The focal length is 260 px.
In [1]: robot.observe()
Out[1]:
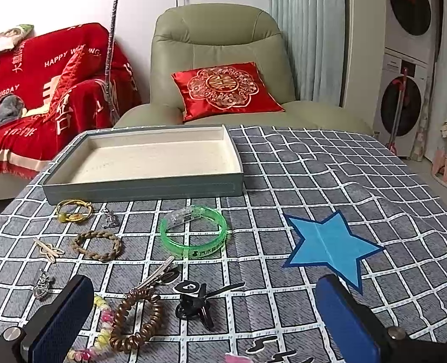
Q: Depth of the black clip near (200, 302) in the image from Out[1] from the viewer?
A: 21.3 centimetres.
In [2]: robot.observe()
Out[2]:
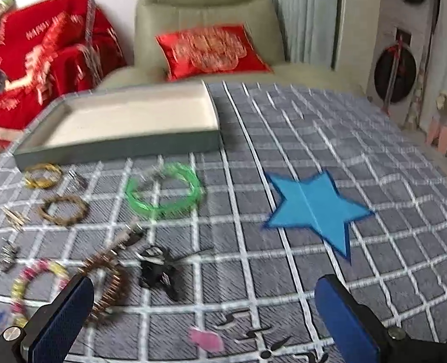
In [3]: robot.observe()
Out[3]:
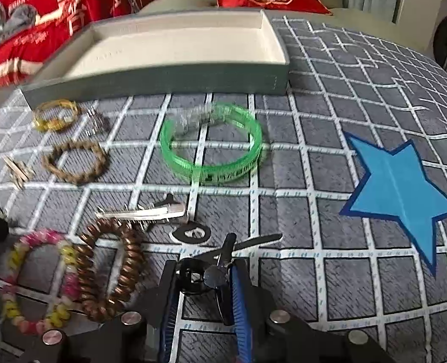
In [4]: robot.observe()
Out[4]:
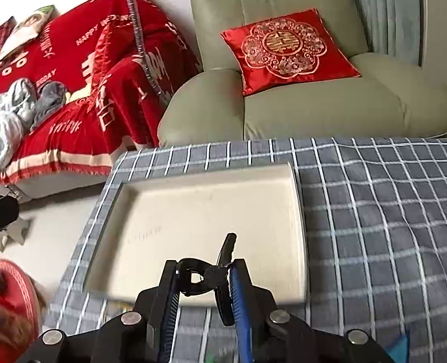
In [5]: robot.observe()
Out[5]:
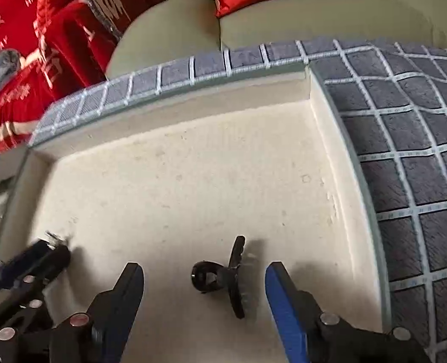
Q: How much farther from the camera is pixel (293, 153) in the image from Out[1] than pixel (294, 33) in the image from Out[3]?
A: 11.6 centimetres.
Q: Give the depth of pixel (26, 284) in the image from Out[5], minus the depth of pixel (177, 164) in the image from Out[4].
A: -38.2 centimetres.
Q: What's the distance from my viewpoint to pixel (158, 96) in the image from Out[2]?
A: 47.9 centimetres.
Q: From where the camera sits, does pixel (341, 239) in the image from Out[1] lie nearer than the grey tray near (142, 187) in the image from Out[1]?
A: Yes.
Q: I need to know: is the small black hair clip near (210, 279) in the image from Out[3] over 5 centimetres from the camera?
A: Yes.
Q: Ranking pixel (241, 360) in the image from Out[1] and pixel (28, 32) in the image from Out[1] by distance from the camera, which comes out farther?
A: Pixel (28, 32) in the image from Out[1].
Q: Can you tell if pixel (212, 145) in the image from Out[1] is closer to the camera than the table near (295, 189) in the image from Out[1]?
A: No.
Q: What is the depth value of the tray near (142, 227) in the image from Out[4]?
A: 40.4 centimetres.
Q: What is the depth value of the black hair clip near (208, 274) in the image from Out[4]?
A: 11.6 centimetres.
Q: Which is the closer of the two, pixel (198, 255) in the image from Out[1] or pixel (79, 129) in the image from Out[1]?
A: Pixel (198, 255) in the image from Out[1].
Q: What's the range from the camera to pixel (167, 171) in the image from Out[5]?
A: 19.7 centimetres.
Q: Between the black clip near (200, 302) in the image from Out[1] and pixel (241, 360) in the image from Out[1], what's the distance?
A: 6.6 centimetres.
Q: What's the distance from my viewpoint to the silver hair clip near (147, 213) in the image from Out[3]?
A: 16.0 centimetres.
